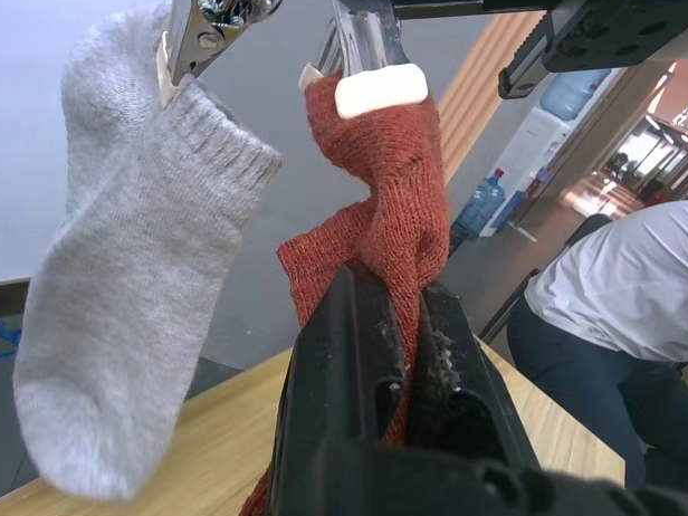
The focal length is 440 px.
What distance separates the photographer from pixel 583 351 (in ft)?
2.91

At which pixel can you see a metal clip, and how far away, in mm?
(369, 89), 82 mm

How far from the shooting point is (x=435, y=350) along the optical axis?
0.07 meters

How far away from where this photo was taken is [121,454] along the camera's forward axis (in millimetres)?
195

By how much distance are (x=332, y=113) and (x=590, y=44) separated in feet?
0.23

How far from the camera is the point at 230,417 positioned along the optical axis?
0.943 ft

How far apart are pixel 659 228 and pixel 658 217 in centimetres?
2.5

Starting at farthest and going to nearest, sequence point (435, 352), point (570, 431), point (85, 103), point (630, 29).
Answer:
point (570, 431)
point (85, 103)
point (630, 29)
point (435, 352)

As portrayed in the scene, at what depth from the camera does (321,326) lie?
2.62 inches

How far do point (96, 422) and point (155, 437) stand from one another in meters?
0.03

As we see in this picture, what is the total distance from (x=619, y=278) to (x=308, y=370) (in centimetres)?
99.2

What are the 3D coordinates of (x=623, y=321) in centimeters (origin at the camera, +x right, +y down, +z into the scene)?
(56.4, 12.7, 88.6)

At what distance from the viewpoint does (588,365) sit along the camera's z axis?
871 mm

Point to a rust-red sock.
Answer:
(375, 177)

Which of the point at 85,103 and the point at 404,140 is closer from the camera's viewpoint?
the point at 404,140

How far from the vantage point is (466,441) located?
62 mm

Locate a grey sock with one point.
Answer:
(130, 267)

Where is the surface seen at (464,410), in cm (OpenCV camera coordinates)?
(1.7, 2.1, 6.1)

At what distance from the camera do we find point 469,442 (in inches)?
2.44

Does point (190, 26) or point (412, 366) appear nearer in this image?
point (412, 366)

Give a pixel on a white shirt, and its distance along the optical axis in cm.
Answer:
[622,289], 88.0 cm
